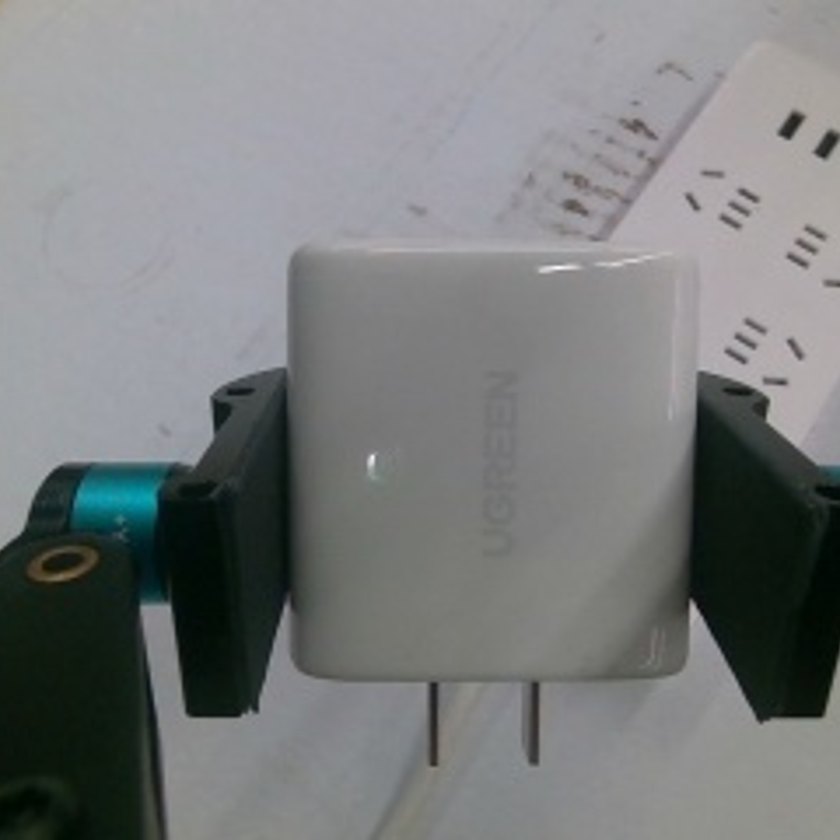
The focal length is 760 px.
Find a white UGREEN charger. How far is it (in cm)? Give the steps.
Location: (491, 358)
Opposite edges: (491, 246), (491, 680)
Span in the image = 680 - 246 = 434 px
Physical span: about 5.3 cm
Depth = focal length * physical span / span in the image = 760 * 5.3 / 434 = 9.3 cm
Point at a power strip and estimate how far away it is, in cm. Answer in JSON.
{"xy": [806, 176], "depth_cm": 26.1}
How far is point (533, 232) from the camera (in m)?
0.290
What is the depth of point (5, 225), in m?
0.296
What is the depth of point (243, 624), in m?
0.080
